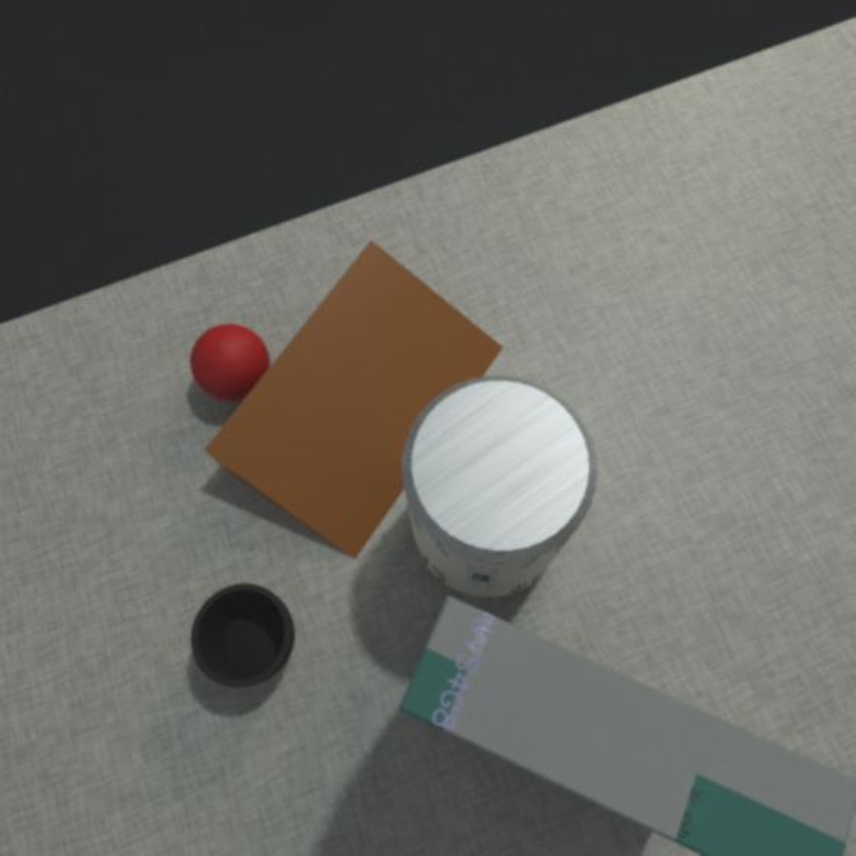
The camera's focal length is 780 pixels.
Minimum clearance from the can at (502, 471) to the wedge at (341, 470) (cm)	0.9 cm
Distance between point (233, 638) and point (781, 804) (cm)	25.5 cm
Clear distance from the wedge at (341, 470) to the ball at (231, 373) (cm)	0.5 cm
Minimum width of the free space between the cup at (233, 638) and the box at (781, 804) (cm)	6.2 cm
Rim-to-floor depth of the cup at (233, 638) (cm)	2.9 cm
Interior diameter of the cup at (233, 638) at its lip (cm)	3.9 cm
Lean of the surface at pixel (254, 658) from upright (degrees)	90 deg
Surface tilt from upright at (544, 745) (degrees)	90 deg
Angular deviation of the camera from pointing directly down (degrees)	19 deg
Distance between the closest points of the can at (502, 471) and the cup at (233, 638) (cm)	6.6 cm
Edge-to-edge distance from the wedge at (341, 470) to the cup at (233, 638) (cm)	3.8 cm
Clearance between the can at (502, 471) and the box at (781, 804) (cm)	2.2 cm
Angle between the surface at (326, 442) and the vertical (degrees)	68 deg
